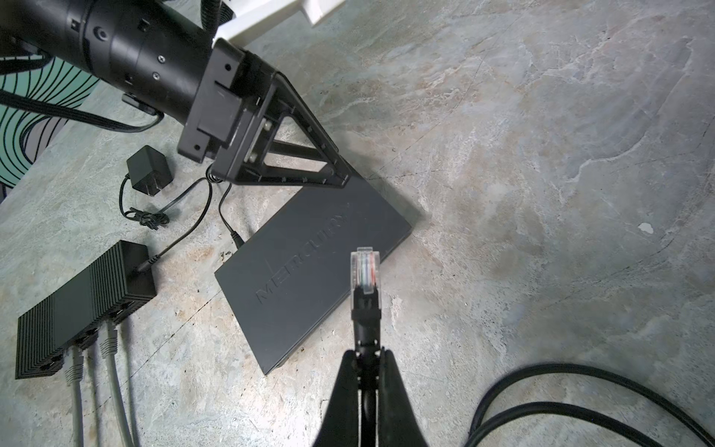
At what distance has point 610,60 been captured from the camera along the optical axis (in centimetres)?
23.4

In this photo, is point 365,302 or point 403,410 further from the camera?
point 365,302

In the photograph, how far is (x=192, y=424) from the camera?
0.721ft

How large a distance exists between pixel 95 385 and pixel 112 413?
0.126 feet

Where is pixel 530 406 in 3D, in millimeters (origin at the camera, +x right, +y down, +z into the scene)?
(108, 117, 168)

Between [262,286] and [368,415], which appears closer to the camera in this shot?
[368,415]

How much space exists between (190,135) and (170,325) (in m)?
0.216

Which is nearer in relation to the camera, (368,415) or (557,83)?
(368,415)

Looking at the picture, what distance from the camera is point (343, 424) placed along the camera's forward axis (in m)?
0.062

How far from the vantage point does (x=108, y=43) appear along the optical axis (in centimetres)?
13.2

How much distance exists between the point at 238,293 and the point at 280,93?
16.5cm

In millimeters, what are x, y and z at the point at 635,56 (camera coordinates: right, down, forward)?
(245, -141, 230)

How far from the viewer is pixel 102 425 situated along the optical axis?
9.48 inches

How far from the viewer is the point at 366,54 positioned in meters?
0.316

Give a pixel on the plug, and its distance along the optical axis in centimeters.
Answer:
(365,271), 9.8 centimeters

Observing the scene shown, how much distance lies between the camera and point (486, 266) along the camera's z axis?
0.203 meters

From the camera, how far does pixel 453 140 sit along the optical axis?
0.810 feet

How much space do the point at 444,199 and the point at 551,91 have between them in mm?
142
